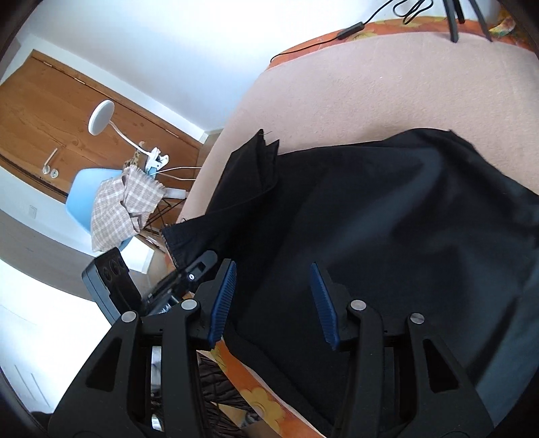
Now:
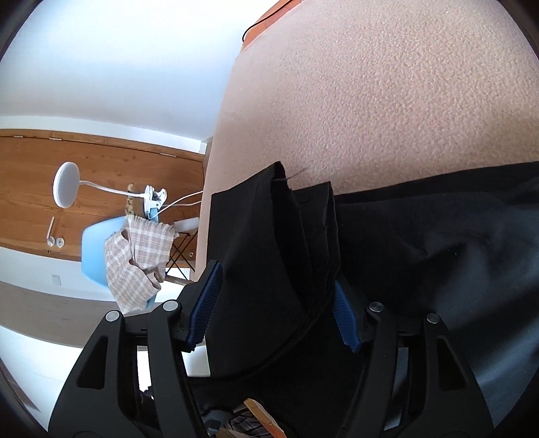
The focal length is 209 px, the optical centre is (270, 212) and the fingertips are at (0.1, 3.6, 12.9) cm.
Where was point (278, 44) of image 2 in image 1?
[290, 76]
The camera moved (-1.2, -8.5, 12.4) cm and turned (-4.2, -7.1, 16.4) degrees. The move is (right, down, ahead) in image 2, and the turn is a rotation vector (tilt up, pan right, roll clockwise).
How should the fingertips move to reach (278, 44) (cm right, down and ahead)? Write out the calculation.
Same point in image 1: (290, 76)
Lens distortion: too large to triangulate
Estimated depth ≈ 20.3 cm
Right of the camera ≈ 1.1 cm
Down from the camera ≈ -21.6 cm
From the fingertips = (right, down, depth) - fingertips = (1.1, -21.6, 20.3) - (0.1, 3.6, 12.9) = (1.0, -25.2, 7.4) cm
Between the fingers? no
